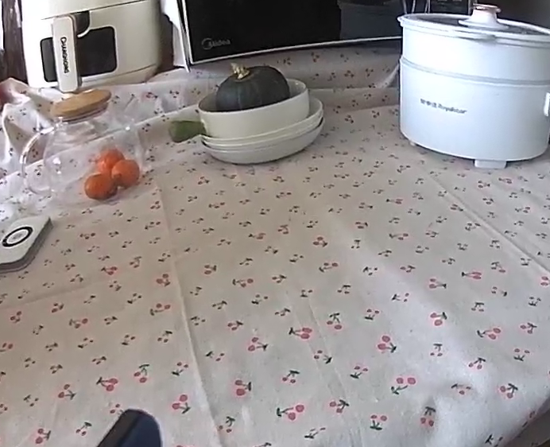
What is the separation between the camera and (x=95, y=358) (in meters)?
0.36

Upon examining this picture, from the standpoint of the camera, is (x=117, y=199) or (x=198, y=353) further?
(x=117, y=199)

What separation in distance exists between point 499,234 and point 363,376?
0.22m

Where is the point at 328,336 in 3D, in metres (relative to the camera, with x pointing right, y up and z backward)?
(0.039, -0.085, -0.358)

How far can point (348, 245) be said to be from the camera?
17.94 inches

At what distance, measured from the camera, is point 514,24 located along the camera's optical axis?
623mm

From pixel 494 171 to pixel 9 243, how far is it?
59.8cm

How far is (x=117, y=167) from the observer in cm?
62.7

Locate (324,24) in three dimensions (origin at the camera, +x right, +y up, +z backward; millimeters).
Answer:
(65, 302, -694)

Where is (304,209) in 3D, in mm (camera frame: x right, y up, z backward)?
(31, 15, -530)

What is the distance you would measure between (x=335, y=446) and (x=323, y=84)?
24.12 inches

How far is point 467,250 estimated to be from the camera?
42.1 centimetres

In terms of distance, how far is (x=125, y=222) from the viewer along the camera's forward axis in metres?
0.55

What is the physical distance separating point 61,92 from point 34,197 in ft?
0.59

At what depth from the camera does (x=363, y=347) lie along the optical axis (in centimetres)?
34.4

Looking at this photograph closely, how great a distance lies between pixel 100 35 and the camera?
696mm

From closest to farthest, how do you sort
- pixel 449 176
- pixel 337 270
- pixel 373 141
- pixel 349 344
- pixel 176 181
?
pixel 349 344, pixel 337 270, pixel 449 176, pixel 176 181, pixel 373 141

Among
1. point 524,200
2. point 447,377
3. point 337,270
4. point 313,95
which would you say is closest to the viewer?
point 447,377

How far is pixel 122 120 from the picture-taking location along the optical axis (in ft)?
2.33

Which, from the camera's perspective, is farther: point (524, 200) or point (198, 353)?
point (524, 200)

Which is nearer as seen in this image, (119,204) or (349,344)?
(349,344)

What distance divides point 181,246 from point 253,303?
123 mm
